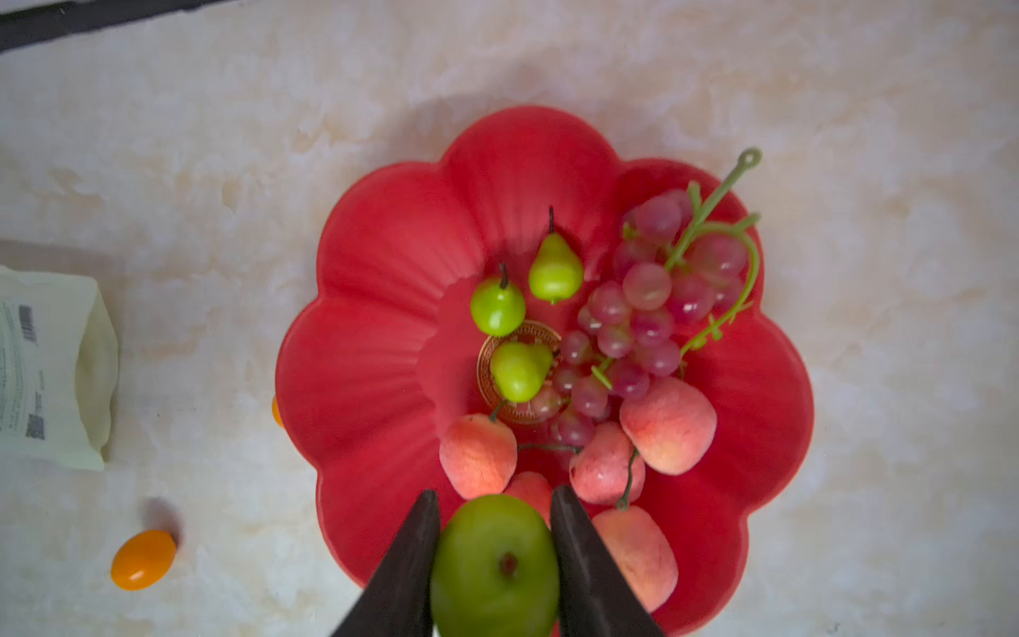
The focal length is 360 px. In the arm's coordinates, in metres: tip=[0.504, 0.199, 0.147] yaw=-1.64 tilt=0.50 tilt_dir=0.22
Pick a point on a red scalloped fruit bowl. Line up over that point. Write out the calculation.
Red scalloped fruit bowl: at (385, 286)
Where the gripper would land: (492, 507)
Error right in the picture ~ -0.076 m
Error up in the picture ~ 0.061 m
Picture right, in the arm's axes = (cos(yaw), sin(yaw)) = (cos(-1.64), sin(-1.64)) = (-0.069, -0.998)
Picture up, in the arm's axes = (-sin(yaw), cos(yaw)) = (0.998, -0.069)
Move = error right * picture right + error up * picture up = -0.076 * (-0.069, -0.998) + 0.061 * (0.998, -0.069) = (0.066, 0.072) m
New position = tip + move = (0.504, 0.199) + (0.066, 0.072) = (0.570, 0.271) m
Length of the move = sqrt(0.066**2 + 0.072**2) = 0.098 m
Lined up before moving (within 0.02 m)? 0.098 >= 0.02, so no
